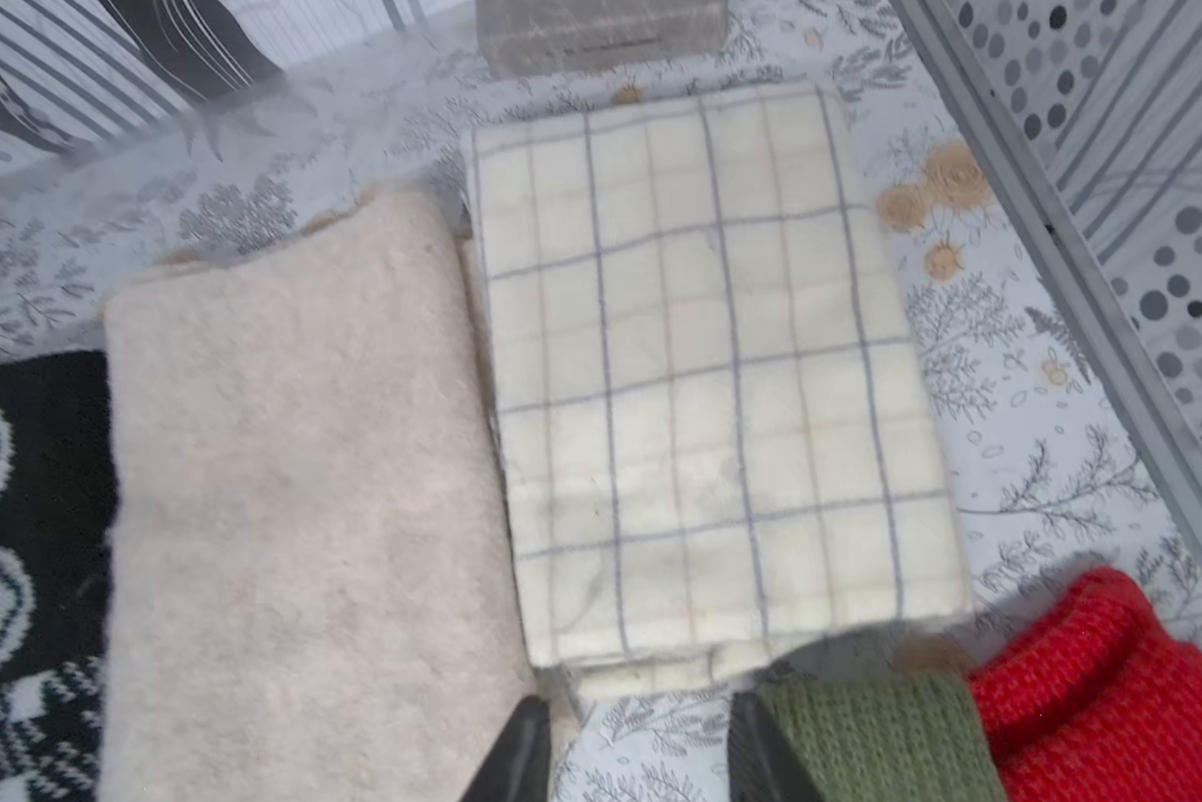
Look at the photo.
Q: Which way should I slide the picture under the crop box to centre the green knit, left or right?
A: Left.
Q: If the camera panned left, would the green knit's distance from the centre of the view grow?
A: Yes.
